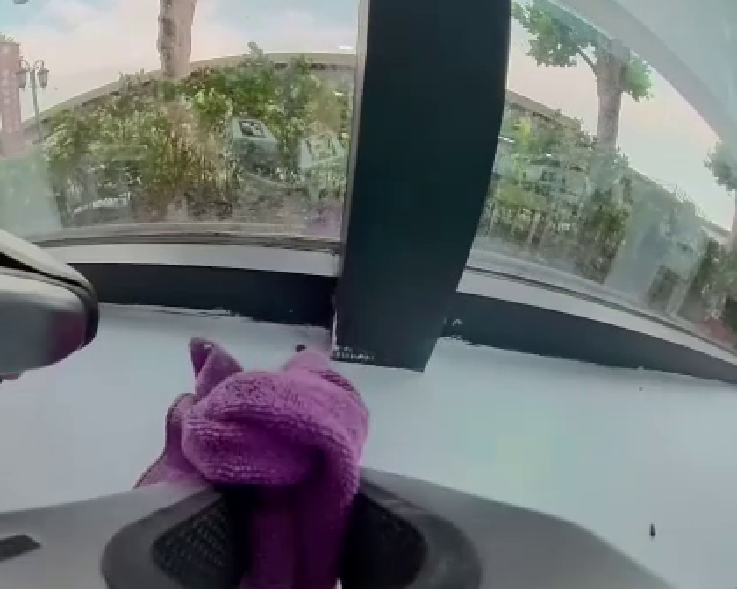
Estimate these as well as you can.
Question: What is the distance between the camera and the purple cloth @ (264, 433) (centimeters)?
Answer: 6.6 cm

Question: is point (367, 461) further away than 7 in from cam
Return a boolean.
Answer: false

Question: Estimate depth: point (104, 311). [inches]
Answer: 7.7 in

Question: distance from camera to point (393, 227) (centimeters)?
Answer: 16.2 cm

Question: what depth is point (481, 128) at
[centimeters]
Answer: 14.0 cm

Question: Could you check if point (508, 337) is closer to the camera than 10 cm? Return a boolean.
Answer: false

